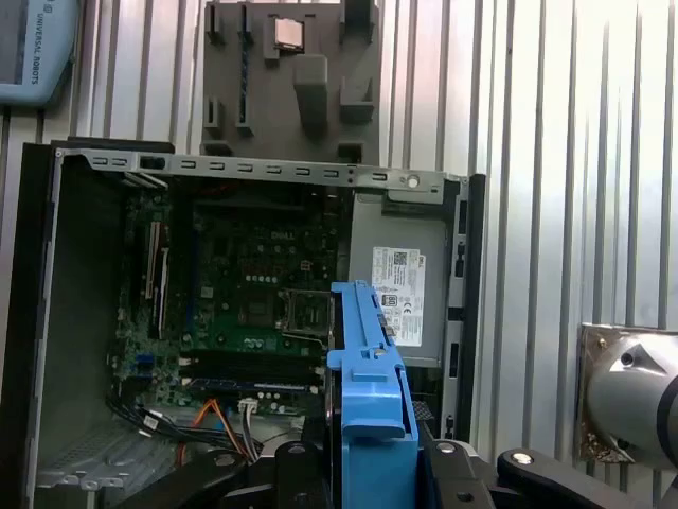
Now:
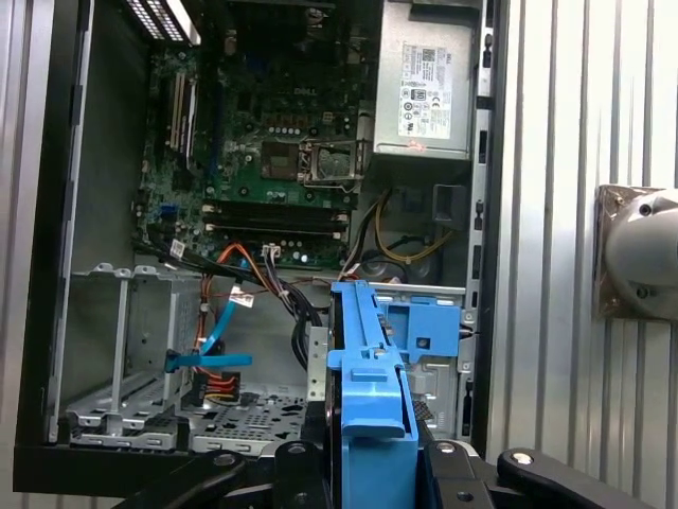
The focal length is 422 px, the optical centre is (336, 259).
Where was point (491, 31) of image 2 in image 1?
[463, 238]
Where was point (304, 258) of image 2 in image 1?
[282, 408]
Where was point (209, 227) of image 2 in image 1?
[185, 380]
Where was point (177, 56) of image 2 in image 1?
[153, 200]
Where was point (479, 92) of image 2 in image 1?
[451, 303]
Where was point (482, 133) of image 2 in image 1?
[454, 345]
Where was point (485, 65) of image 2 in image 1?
[458, 274]
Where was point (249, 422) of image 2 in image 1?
out of view
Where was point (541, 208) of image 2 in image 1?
[523, 347]
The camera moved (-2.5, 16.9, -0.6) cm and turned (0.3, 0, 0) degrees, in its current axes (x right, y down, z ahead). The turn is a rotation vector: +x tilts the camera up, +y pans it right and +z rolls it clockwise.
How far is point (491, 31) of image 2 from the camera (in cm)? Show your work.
Match in image 1: (463, 238)
Lens distortion: small
Corrected for the turn = (463, 238) rotated by (-0.3, 0, 0) degrees = (463, 240)
Parallax in y = 240 - 31 = 209 px
Pixels from centre = 240 - 259 = -19 px
Depth = (focal length * move down - pixels from centre * move ahead) / parallax = (422 * 16.9 - (-19) * (-0.6)) / 209 = (7131.8 - 11.4) / 209 = 7120.4 / 209 = 34.1 cm
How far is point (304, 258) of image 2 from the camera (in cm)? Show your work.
Match in image 1: (282, 408)
Lens distortion: small
Corrected for the turn = (282, 408) rotated by (-0.3, 0, 0) degrees = (282, 410)
Parallax in y = 410 - 258 = 152 px
Pixels from centre = 410 - 259 = 151 px
Depth = (focal length * move down - pixels from centre * move ahead) / parallax = (422 * 16.9 - 151 * (-0.6)) / 152 = (7131.8 - (-90.6)) / 152 = 7222.4 / 152 = 47.5 cm
